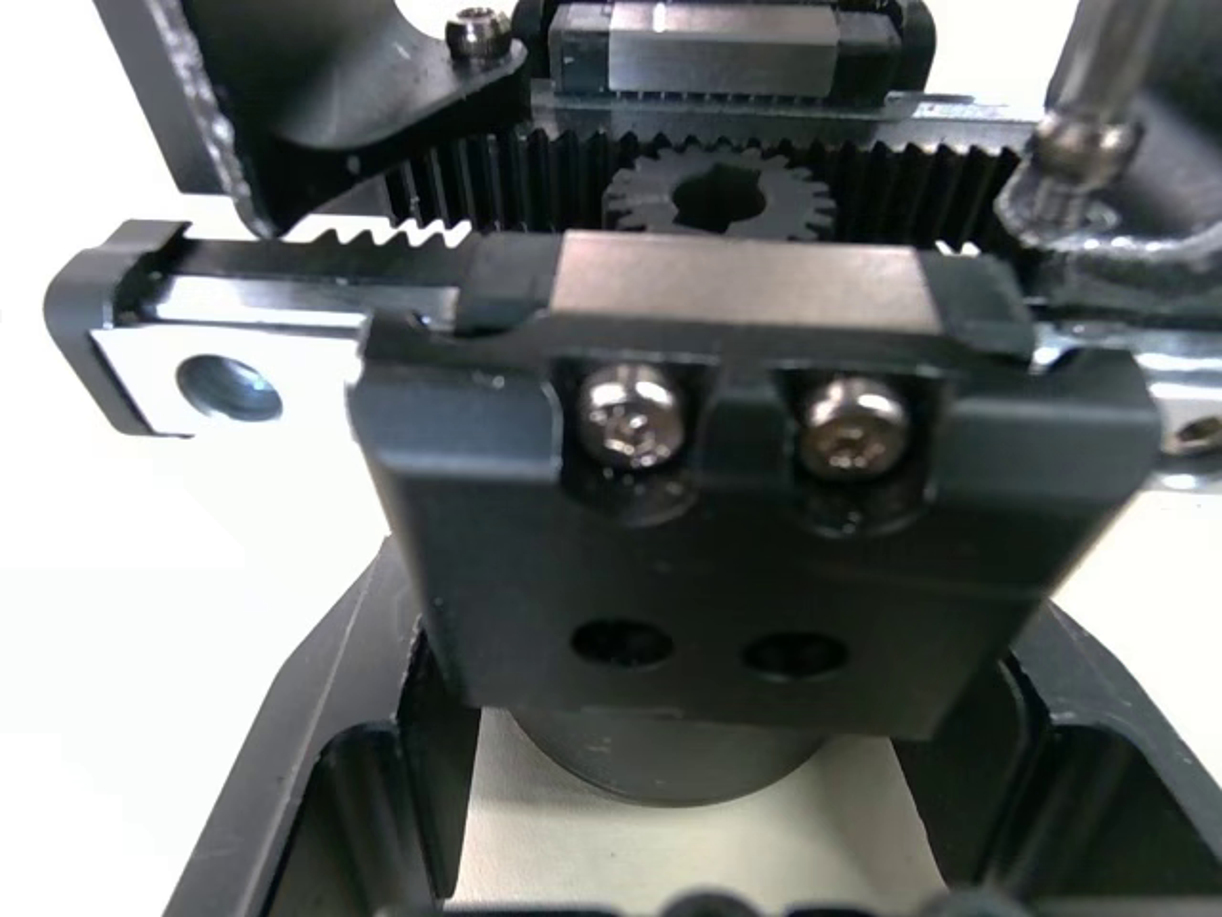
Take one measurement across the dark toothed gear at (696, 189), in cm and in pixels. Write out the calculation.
Actual span ≈ 1.6 cm
Edge pixels: (610, 184), (831, 198)
Span in the image = sqrt((831 - 610)^2 + (198 - 184)^2) = 221 px
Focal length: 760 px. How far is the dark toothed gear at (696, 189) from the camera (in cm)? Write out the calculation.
Depth = focal length * actual span / span in the image = 760 * 1.6 / 221 = 5.5 cm
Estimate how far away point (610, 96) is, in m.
0.062
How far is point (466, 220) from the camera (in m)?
0.063
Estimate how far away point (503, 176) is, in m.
0.061
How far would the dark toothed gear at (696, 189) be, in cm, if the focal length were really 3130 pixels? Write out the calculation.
Depth = focal length * actual span / span in the image = 3130 * 1.6 / 221 = 22.7 cm
